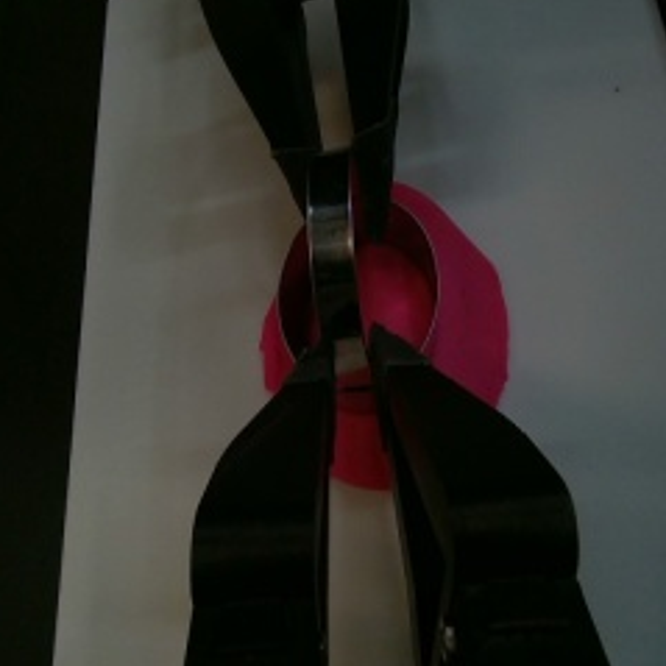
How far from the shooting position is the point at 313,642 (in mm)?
66

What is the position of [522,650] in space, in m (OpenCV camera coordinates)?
(0.028, 0.035, 0.064)

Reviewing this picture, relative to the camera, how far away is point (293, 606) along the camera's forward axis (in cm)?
7.0

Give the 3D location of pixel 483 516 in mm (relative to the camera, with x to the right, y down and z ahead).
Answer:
(25, 23, 72)

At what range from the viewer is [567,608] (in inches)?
2.68

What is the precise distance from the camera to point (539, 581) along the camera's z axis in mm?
71

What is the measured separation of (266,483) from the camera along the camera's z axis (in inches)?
3.17

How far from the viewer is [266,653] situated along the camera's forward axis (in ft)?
0.21

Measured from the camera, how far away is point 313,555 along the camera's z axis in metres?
0.07

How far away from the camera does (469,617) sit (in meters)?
0.07

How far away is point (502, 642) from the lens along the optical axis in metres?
0.07
